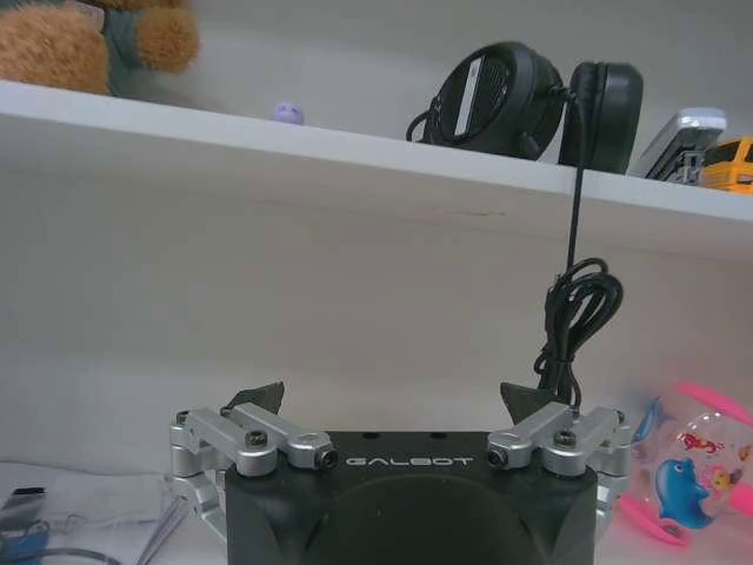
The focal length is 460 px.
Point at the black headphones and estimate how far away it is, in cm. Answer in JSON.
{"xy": [500, 100], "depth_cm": 31.5}
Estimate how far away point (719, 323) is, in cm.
57.8
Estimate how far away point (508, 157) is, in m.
0.319
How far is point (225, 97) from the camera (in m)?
0.491
